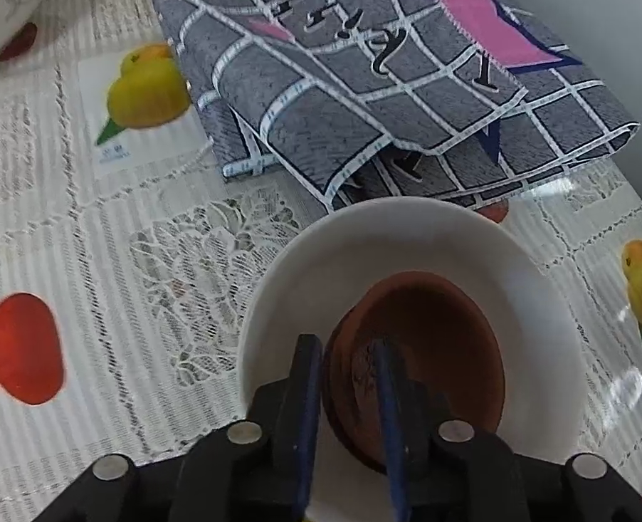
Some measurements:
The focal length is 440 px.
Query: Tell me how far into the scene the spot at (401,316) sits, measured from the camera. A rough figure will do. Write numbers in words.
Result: six inches
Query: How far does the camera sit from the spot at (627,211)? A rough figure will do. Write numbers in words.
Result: ten inches
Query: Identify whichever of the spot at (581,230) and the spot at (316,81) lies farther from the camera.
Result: the spot at (581,230)
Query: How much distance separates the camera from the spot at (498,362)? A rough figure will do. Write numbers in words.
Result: six inches
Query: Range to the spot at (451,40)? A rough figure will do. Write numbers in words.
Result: ten inches
